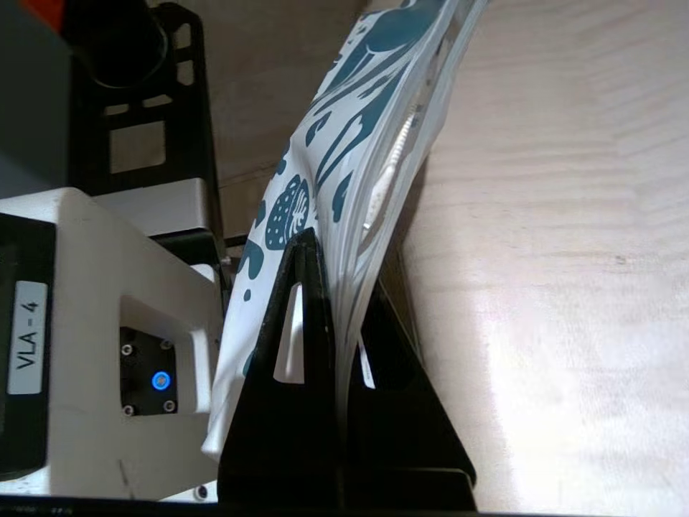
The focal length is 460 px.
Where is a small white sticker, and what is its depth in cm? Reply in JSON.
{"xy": [26, 342], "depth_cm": 16.2}
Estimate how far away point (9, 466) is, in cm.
14.8
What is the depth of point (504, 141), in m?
0.291
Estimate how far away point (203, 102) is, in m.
0.478
